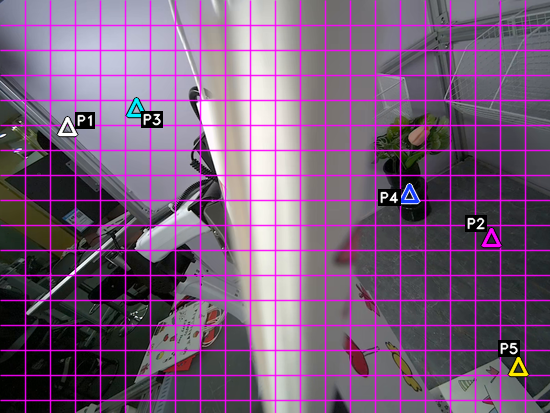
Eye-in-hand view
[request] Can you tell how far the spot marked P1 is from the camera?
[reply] ~0.676 m
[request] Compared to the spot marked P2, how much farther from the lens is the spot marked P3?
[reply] ~0.148 m
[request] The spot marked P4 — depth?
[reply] ~0.623 m
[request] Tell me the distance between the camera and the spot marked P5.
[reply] ~0.358 m
